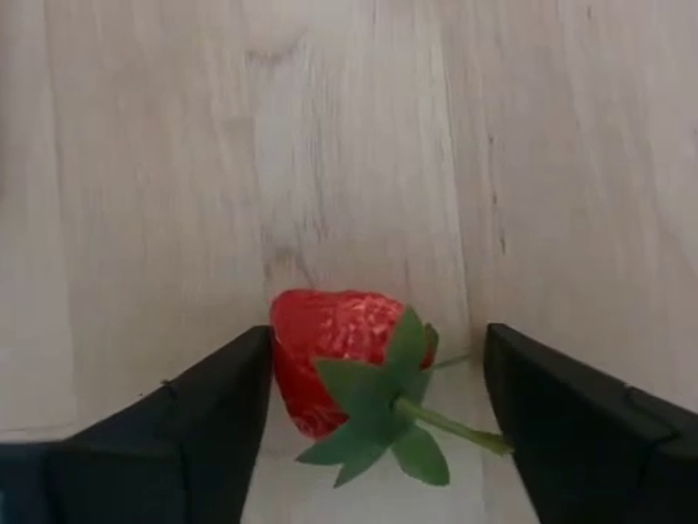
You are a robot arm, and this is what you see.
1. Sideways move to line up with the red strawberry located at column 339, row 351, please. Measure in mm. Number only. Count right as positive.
-9
